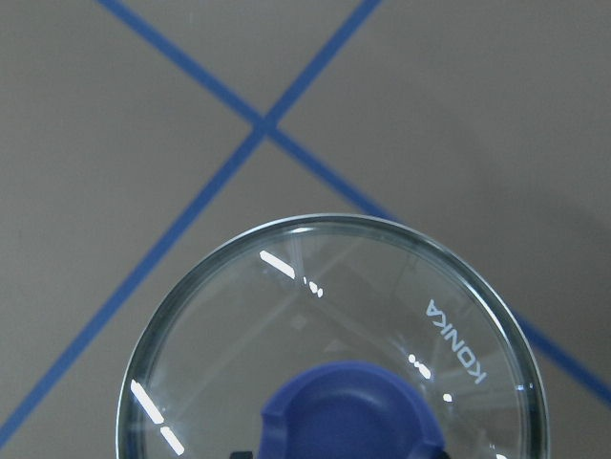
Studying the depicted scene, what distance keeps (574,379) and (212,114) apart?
286 mm

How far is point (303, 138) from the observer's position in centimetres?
28.5

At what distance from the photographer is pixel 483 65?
0.924 ft

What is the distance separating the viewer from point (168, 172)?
289 mm

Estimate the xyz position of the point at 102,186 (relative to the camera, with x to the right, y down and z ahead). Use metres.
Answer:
(-0.133, -0.029, 0.291)

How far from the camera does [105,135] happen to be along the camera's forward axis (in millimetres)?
291

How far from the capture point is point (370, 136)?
0.28 meters

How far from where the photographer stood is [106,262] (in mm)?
290

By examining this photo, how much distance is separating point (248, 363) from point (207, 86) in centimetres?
17.9

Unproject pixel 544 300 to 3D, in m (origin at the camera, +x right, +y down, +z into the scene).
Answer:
(0.147, 0.043, 0.272)

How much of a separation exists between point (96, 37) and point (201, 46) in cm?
7.2

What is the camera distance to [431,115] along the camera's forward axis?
281 millimetres

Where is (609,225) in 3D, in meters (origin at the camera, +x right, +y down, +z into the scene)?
(0.189, -0.004, 0.275)

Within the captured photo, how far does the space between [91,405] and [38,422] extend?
3.8 cm

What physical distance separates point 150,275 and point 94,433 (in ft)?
0.36

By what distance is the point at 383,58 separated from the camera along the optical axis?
11.12 inches

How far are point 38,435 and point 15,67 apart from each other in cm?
24.5

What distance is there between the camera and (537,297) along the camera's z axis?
273mm
